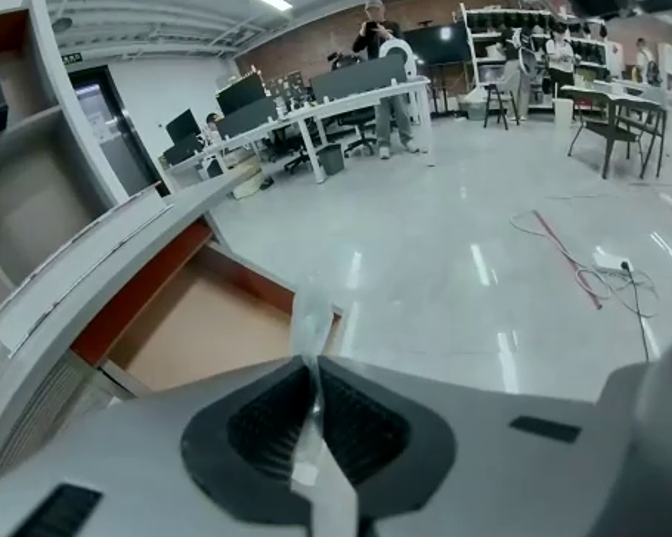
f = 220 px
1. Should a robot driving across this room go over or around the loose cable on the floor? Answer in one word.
Around
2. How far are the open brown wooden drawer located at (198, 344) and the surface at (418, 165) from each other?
2.22 m
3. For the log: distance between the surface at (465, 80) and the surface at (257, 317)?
5.19 m
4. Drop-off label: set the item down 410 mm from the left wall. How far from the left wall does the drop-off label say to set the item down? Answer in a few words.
410 mm
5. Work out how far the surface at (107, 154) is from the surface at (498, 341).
3.95 m
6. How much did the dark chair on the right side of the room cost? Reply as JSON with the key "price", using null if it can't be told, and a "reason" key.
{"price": null, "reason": "The photo doesn't show what the chair cost."}
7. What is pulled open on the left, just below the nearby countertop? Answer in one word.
Drawer
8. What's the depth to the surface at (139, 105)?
1.91 m
